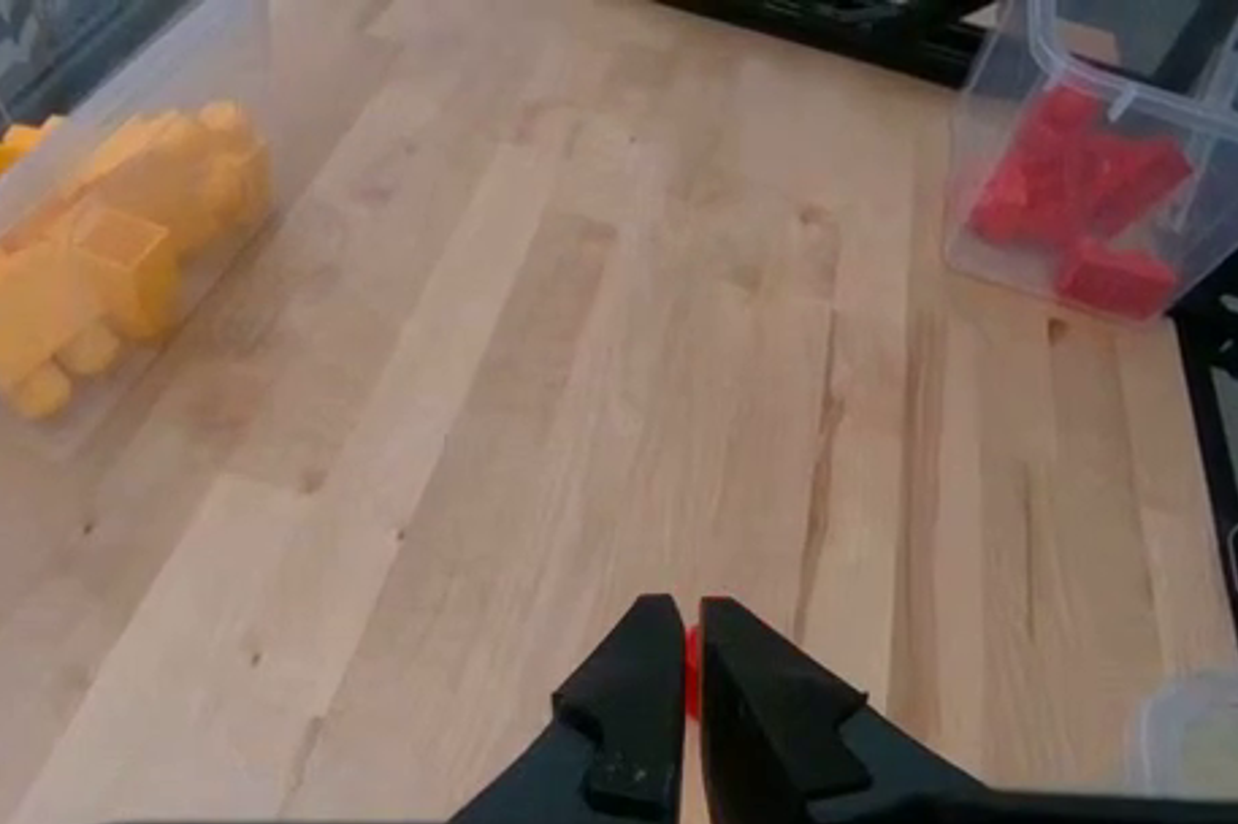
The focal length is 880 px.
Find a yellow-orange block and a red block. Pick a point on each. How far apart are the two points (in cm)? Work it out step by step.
Yellow-orange block: pixel (123, 248), depth ≈ 40.6 cm
Red block: pixel (1117, 283), depth ≈ 56.4 cm
Difference in the image plane ≈ 56.1 cm
Depth difference = 56.4 − 40.6 = 15.8 cm
Distance = √(difference in the image plane² + depth difference²) = √(56.1² + 15.8²) = 58.3 cm
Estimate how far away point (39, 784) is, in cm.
33.3
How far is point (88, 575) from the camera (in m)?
0.381
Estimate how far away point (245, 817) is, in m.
0.337
